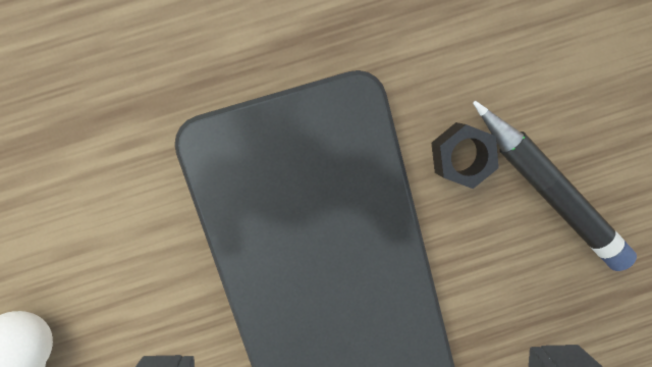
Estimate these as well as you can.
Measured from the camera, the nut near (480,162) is 169 millimetres away.
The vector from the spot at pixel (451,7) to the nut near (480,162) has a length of 53 millimetres.
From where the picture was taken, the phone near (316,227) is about 165 millimetres away.
